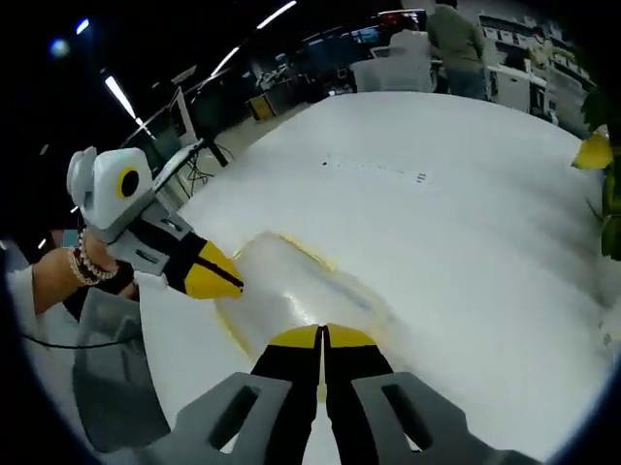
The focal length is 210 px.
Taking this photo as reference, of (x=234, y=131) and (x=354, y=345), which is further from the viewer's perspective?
(x=234, y=131)

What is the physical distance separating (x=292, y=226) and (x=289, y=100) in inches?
206.59

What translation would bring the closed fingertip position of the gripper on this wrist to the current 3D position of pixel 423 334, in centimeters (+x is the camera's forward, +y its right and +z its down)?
(4.1, 9.4, 4.3)

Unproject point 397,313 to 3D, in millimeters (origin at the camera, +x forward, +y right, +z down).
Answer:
(194, 83, 82)

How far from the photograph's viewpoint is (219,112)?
13.496 feet

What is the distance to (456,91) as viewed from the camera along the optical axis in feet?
4.742

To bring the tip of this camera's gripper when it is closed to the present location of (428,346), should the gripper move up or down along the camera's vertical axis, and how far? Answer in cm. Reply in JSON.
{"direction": "down", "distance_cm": 5.3}

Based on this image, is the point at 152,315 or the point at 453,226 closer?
the point at 453,226

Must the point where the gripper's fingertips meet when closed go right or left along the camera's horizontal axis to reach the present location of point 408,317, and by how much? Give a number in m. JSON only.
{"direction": "right", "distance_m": 0.083}

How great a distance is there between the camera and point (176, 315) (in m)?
0.304

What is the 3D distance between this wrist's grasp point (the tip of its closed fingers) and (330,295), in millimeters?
108

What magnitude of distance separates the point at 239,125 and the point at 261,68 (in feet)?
5.487

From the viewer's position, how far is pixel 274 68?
3760 millimetres

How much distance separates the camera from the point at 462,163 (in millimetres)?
293

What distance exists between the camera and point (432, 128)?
0.401 meters

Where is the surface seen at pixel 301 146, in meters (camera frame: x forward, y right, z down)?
(0.556, -0.048, -0.259)

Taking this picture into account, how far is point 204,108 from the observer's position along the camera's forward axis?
3.914 meters

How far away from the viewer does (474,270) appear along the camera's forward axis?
0.601 ft

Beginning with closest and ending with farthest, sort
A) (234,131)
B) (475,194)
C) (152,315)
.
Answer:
(475,194)
(152,315)
(234,131)

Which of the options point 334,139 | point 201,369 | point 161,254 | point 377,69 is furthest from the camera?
point 377,69

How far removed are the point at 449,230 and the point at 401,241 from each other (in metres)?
0.070

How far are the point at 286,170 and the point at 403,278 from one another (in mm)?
383

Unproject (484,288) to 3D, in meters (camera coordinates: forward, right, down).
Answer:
(0.166, 0.184, 0.058)

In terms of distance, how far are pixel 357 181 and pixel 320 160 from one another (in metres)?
0.143

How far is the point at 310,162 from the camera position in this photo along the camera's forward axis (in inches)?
18.46

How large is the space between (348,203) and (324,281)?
139 millimetres

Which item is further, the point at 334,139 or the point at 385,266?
the point at 334,139
